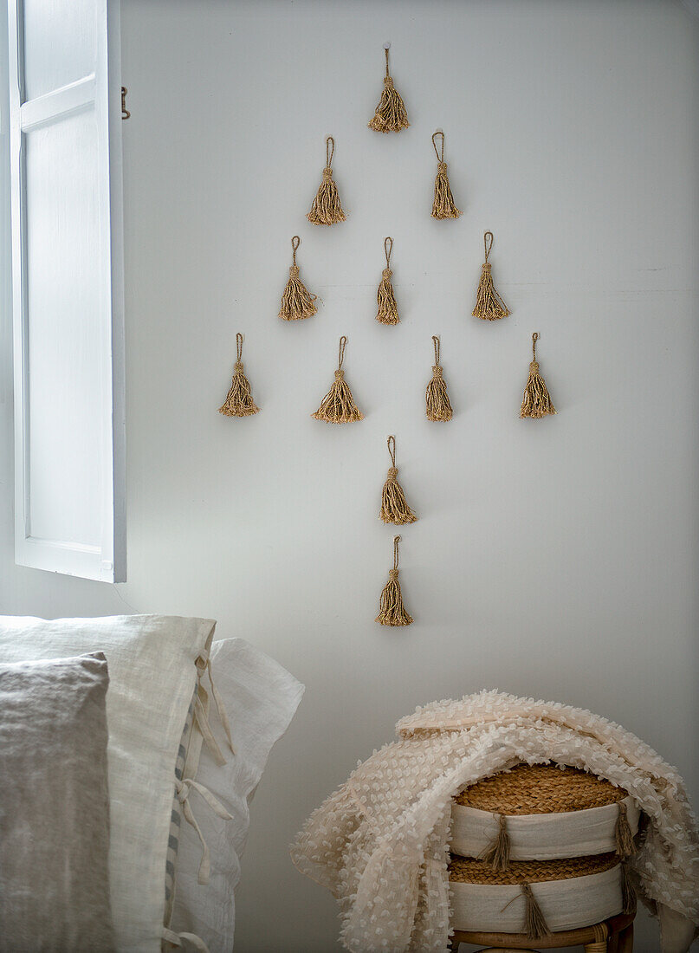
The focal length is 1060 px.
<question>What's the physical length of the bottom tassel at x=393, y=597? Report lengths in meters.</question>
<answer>0.15</answer>
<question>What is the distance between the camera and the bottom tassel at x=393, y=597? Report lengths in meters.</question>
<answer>1.81</answer>
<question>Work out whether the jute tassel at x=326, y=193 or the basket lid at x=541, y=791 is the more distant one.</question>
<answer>jute tassel</answer>
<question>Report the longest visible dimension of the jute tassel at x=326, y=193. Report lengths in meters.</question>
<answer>0.15</answer>
